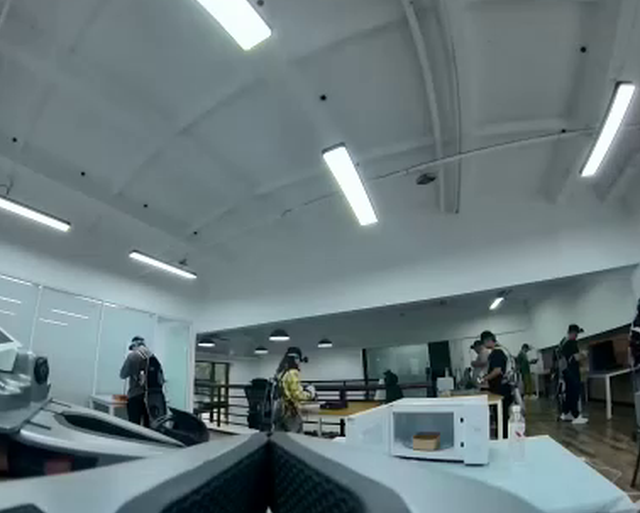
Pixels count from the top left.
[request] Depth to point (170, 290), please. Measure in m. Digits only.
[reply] 4.76
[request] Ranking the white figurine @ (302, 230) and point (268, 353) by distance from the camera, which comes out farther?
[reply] not in the image
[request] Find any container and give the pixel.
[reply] (427, 442)
